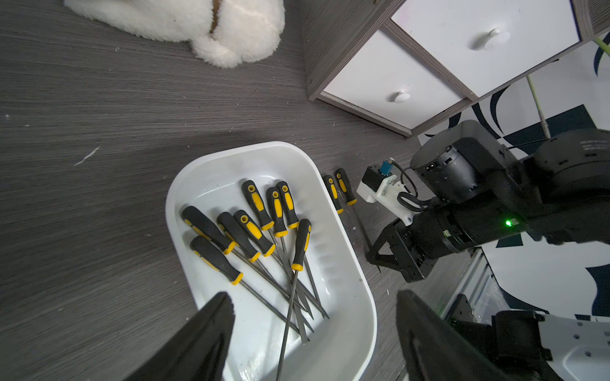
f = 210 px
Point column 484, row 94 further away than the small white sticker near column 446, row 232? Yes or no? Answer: yes
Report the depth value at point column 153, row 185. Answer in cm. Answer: 21.9
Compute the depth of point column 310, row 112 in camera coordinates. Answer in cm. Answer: 39.2
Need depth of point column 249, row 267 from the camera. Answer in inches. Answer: 9.5
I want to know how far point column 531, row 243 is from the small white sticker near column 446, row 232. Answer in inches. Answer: 21.3
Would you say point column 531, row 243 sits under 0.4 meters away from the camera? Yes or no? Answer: no
